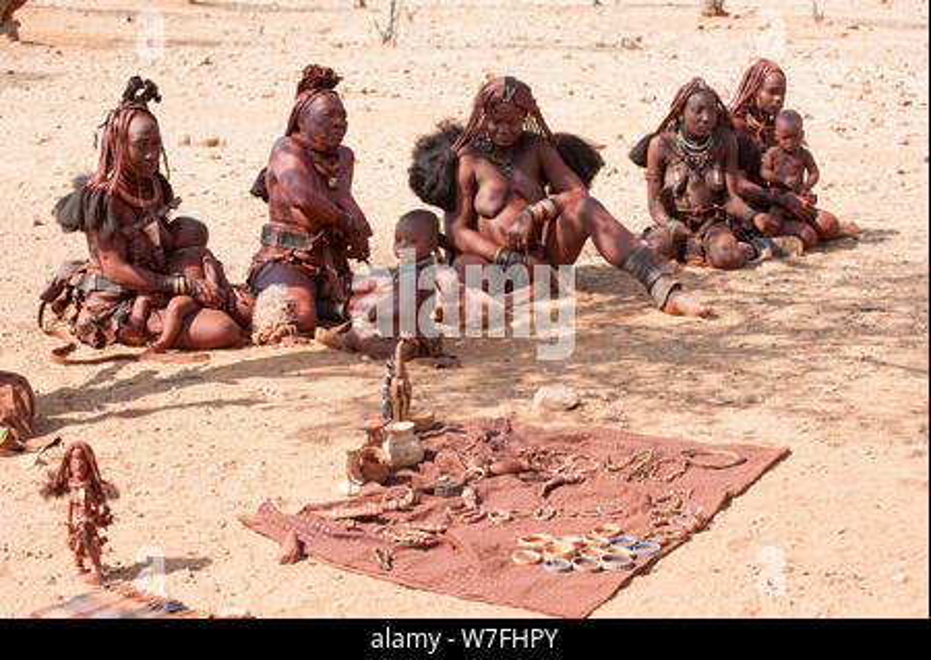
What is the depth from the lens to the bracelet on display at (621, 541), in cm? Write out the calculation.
Edge pixels: (612, 537), (636, 542)
Physical size across the line of sight ~ 10.0 cm
Apparent size = sqrt((636 - 612)**2 + (542 - 537)**2) = 25 px
Focal length ~ 1310 px
Depth = focal length * physical size / apparent size = 1310 * 10.0 / 25 = 524.0 cm
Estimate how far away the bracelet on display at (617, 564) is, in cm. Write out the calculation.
Edge pixels: (600, 562), (634, 562)
Physical size across the line of sight ~ 13.3 cm
Apparent size = 634 - 600 = 34 px
Depth = focal length * physical size / apparent size = 1310 * 13.3 / 34 = 512.4 cm
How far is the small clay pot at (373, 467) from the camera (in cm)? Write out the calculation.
Edge pixels: (375, 447), (375, 482)
Physical size across the line of sight ~ 16.3 cm
Apparent size = 482 - 447 = 35 px
Depth = focal length * physical size / apparent size = 1310 * 16.3 / 35 = 610.1 cm
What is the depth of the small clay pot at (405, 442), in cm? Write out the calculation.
Edge pixels: (402, 421), (402, 468)
Physical size across the line of sight ~ 21.8 cm
Apparent size = 468 - 421 = 47 px
Depth = focal length * physical size / apparent size = 1310 * 21.8 / 47 = 607.6 cm
